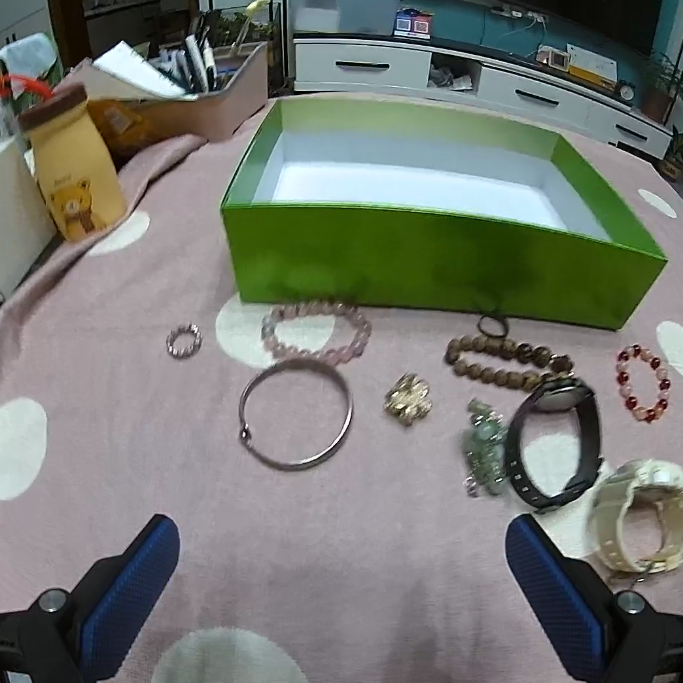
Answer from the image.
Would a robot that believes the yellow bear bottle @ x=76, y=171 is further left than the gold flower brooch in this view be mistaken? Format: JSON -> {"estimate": "no"}
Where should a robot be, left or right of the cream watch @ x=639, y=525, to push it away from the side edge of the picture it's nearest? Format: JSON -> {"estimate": "right"}
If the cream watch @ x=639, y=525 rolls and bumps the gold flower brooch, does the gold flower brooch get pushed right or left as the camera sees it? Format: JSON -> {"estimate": "left"}
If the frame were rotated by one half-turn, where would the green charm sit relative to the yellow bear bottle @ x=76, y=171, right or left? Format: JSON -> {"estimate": "left"}
